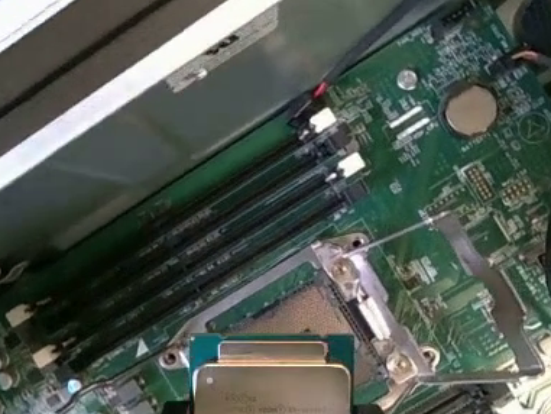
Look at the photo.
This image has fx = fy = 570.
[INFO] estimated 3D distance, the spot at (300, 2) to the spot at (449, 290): 14.9 centimeters
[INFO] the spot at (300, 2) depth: 14.2 centimeters
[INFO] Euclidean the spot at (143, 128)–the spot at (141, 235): 9.6 centimeters
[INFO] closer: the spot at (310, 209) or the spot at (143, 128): the spot at (143, 128)
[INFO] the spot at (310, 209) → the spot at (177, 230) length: 5.8 centimeters
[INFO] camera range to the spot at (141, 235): 24.5 centimeters
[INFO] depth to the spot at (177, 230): 24.5 centimeters
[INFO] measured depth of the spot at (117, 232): 24.7 centimeters
